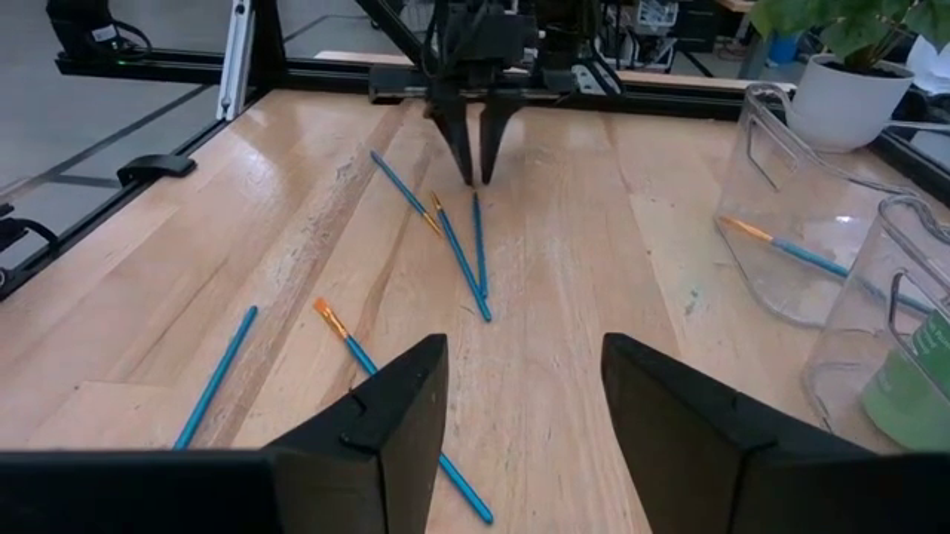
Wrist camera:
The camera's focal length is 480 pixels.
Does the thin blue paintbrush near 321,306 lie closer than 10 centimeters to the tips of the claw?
Nope
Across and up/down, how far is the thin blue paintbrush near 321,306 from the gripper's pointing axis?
11.1 centimeters to the left, 7.2 centimeters down
